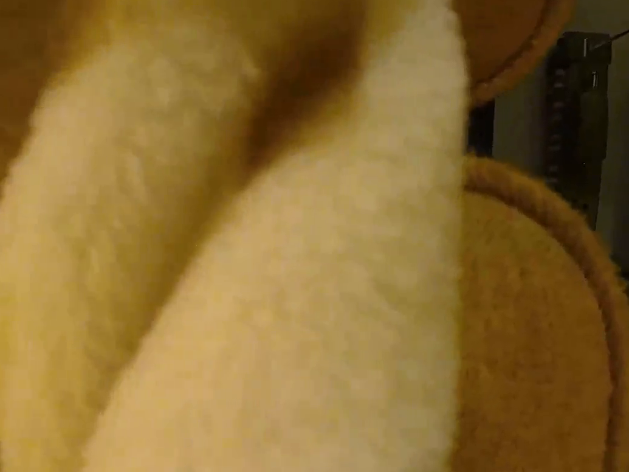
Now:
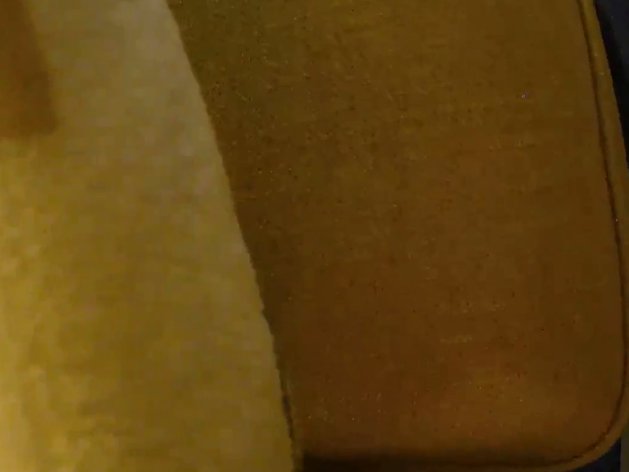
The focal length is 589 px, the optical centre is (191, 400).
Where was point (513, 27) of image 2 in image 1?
out of view
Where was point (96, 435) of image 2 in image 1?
moved
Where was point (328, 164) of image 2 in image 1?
out of view
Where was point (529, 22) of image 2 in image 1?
out of view
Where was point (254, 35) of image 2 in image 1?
out of view
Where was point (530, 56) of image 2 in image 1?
out of view
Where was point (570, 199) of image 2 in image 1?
out of view
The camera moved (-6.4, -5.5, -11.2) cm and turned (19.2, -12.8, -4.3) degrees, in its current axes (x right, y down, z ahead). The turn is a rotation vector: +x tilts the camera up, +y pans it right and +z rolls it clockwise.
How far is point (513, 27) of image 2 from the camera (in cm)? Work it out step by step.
Same point in image 1: out of view, so can't triangulate
Depth ≈ 21.5 cm
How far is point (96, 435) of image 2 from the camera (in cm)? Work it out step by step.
Same point in image 1: it moved, so can't triangulate
Depth ≈ 7.6 cm
